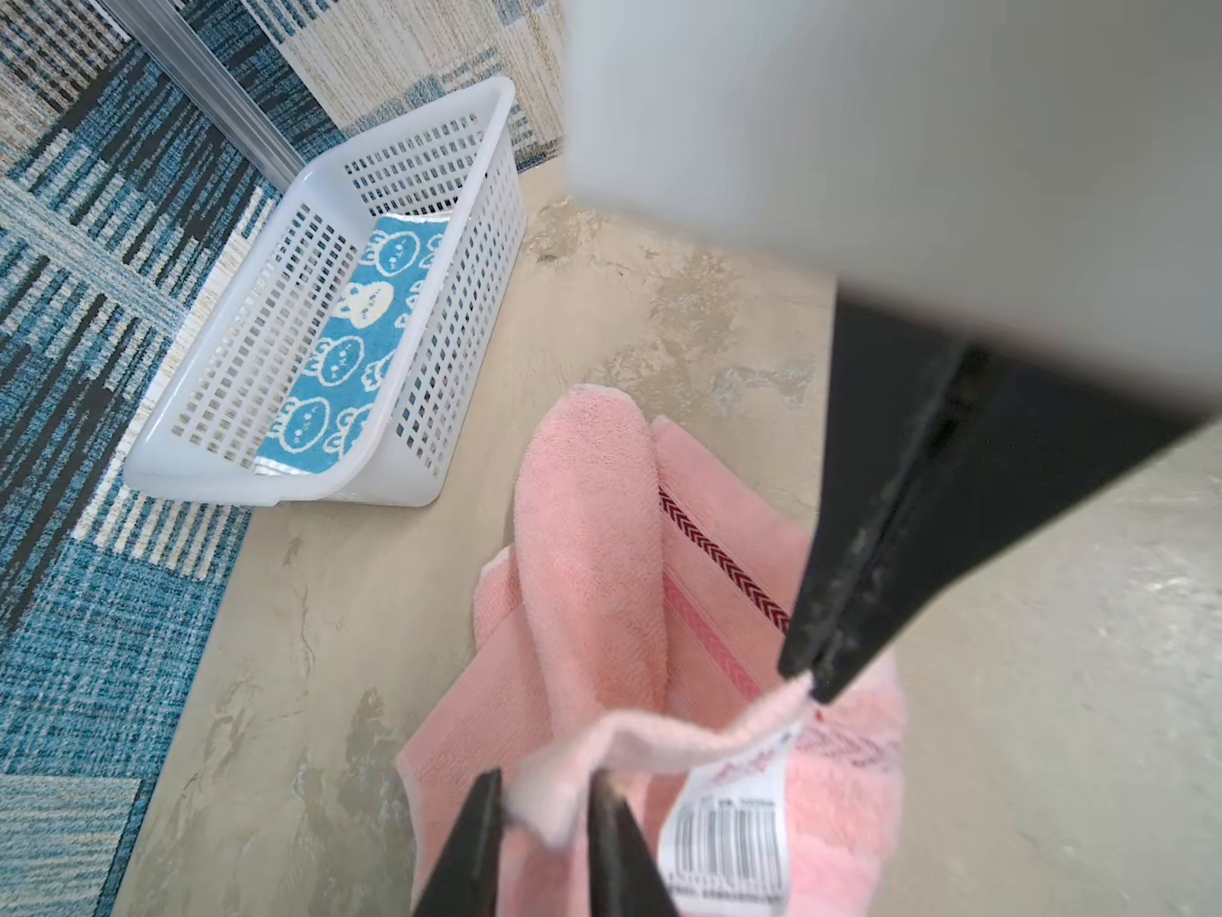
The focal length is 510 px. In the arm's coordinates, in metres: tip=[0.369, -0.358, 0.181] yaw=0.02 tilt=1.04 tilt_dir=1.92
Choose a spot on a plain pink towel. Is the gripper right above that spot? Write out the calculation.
Plain pink towel: at (638, 590)
Where the gripper would land: (728, 732)
Error right in the picture ~ -0.029 m
Error up in the picture ~ 0.059 m
Picture right, in the arm's axes = (cos(yaw), sin(yaw)) = (cos(0.02), sin(0.02)) = (1.000, 0.020)
Picture up, in the arm's axes = (-sin(yaw), cos(yaw)) = (-0.020, 1.000)
Move = error right * picture right + error up * picture up = -0.029 * (1.000, 0.020) + 0.059 * (-0.020, 1.000) = (-0.030, 0.058) m
Goal = tip + move = (0.369, -0.358) + (-0.030, 0.058) = (0.339, -0.300) m
Distance to move = sqrt((-0.030)**2 + 0.058**2) = 0.065 m
Lined up (within 0.02 m)? 0.065 >= 0.02, so no
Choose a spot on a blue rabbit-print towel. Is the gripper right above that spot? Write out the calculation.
Blue rabbit-print towel: at (312, 434)
Where the gripper would land: (728, 732)
Error right in the picture ~ -0.289 m
Error up in the picture ~ 0.206 m
Picture right, in the arm's axes = (cos(yaw), sin(yaw)) = (cos(0.02), sin(0.02)) = (1.000, 0.020)
Picture up, in the arm's axes = (-sin(yaw), cos(yaw)) = (-0.020, 1.000)
Move = error right * picture right + error up * picture up = -0.289 * (1.000, 0.020) + 0.206 * (-0.020, 1.000) = (-0.293, 0.200) m
Goal = tip + move = (0.369, -0.358) + (-0.293, 0.200) = (0.076, -0.158) m
Distance to move = sqrt((-0.293)**2 + 0.200**2) = 0.355 m
Lined up (within 0.02 m)? 0.355 >= 0.02, so no
